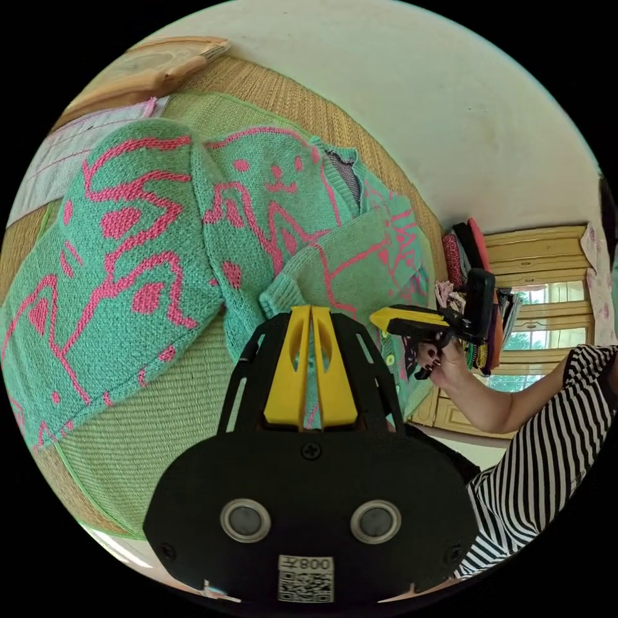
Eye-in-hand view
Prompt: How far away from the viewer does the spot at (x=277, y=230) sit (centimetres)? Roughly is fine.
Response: Roughly 20 cm.

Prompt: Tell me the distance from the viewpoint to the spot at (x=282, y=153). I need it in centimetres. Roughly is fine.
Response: I'd say 20 cm.

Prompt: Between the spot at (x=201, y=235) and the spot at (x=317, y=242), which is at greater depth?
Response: The spot at (x=317, y=242), by depth.

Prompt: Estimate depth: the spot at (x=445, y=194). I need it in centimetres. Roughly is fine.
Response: The camera is 73 cm from the spot at (x=445, y=194).

